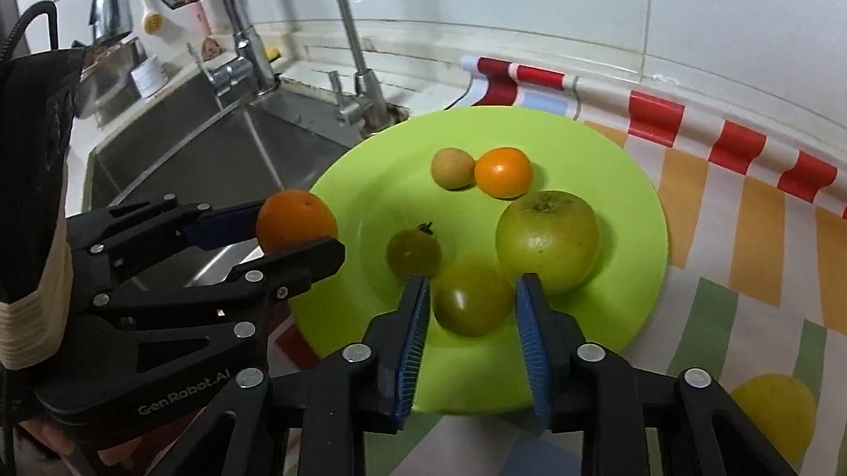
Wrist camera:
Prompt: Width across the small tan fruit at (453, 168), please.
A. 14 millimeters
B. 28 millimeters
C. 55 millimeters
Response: B

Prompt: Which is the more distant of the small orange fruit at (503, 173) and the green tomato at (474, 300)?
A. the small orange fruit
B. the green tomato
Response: A

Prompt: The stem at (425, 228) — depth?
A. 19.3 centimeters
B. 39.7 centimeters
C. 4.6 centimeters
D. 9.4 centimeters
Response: A

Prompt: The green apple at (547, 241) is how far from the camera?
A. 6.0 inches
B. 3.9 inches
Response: A

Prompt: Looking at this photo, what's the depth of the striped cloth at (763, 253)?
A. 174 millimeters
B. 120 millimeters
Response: A

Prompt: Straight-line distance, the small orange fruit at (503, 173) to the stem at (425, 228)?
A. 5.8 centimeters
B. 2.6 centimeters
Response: A

